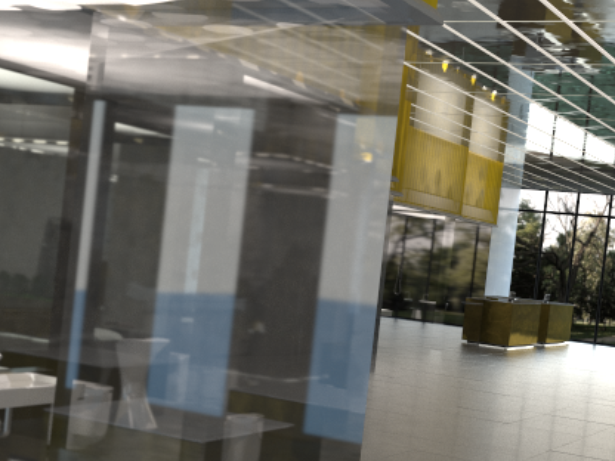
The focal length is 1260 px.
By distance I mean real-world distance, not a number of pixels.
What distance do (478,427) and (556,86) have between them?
6.97 metres

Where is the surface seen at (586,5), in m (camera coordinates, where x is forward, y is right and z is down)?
(16.88, 3.38, -2.81)

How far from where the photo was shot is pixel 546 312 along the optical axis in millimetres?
47394

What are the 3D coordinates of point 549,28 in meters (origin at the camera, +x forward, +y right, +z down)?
(18.64, 3.25, -2.79)

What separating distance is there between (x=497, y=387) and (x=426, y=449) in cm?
1093

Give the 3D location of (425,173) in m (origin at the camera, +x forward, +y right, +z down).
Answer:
(34.56, 2.95, -1.48)

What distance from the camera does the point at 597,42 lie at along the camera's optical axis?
1942cm

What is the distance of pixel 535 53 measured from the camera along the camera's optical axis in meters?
20.8

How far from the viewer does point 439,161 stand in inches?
1402

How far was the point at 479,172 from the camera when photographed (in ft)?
132

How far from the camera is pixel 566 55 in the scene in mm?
20751

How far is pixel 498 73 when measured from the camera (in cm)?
2312

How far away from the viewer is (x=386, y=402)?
2252 cm

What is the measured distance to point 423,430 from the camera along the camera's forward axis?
19345 mm
